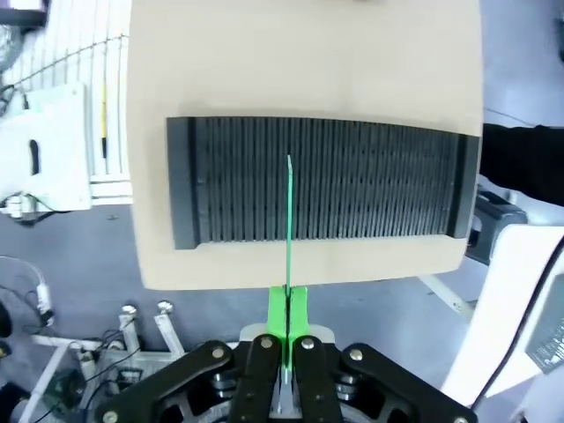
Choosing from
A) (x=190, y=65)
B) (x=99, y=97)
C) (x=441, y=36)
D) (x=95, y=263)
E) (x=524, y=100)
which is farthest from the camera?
(x=524, y=100)

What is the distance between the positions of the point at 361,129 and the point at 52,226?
1.49 meters

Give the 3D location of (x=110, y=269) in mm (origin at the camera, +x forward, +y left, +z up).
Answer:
(1366, 836, -244)

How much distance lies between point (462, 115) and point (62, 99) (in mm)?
738

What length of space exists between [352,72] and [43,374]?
5.834ft

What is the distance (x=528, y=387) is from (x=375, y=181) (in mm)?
3701

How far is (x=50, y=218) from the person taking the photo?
1244 millimetres

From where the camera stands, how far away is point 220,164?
0.42m

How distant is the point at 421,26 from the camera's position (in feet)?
1.37

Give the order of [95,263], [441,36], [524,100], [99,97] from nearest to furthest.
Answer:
[441,36] → [99,97] → [95,263] → [524,100]

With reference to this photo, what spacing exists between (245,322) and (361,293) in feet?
2.08

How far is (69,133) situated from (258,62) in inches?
15.09

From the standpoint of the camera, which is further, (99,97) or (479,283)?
(479,283)

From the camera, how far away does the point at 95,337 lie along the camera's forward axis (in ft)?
4.76

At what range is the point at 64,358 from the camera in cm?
145.2

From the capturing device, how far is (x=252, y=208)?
0.45m

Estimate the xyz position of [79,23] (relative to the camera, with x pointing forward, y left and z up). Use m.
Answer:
(0.434, 0.393, 0.379)

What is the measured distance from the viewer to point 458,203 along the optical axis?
47.7 cm

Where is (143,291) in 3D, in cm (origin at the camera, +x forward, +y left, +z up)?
(142.3, 68.5, -35.6)

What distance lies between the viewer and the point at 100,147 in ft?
1.71

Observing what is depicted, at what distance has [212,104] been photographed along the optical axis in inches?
16.31

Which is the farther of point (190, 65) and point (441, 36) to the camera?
point (441, 36)

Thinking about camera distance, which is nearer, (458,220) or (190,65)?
(190,65)
